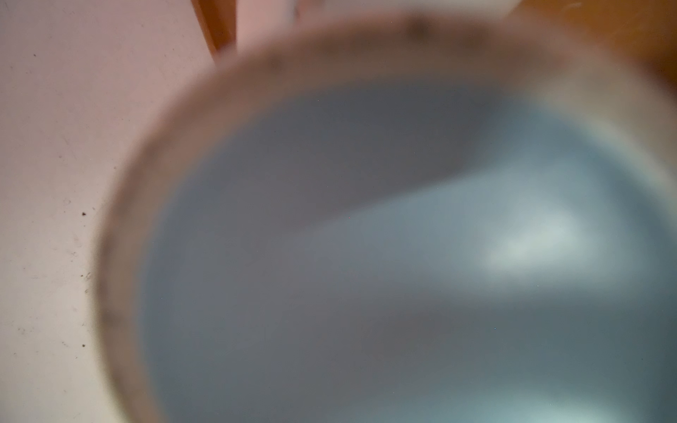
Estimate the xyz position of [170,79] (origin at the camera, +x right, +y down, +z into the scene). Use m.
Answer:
(-0.087, -0.061, 0.121)

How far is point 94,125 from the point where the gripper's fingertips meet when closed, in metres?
0.168

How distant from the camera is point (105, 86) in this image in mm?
124

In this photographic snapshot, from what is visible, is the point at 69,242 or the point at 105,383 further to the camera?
the point at 105,383

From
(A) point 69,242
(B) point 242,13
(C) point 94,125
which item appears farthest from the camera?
(A) point 69,242

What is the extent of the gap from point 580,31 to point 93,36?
0.226 metres

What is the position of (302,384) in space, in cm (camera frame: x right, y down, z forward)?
(-1.1, 4.6, 6.5)

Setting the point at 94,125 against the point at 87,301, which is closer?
the point at 94,125

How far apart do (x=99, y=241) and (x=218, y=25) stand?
0.142 meters

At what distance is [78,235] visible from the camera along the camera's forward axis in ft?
0.487

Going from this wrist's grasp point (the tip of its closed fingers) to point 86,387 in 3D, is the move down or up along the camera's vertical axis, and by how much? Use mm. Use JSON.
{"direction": "down", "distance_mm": 78}

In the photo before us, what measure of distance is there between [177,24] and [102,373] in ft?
0.759

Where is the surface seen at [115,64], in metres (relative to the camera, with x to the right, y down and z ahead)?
(-0.116, -0.069, 0.121)

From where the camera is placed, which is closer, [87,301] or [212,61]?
[212,61]

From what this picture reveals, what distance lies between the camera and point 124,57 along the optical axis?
12.0 centimetres

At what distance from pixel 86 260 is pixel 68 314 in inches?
1.87

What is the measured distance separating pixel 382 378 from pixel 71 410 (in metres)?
0.251

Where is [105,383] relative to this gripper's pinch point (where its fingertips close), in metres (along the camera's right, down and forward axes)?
(-0.177, 0.074, 0.085)

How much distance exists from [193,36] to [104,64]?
51 mm

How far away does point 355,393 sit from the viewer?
14.9cm

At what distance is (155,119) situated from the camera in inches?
4.97

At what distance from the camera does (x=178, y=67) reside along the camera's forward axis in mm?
119

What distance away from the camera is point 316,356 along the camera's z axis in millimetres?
76

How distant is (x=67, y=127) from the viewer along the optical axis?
0.432 feet

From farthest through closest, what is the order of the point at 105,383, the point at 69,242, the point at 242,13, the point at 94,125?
the point at 105,383
the point at 69,242
the point at 94,125
the point at 242,13

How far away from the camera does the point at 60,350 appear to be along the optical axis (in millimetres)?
174
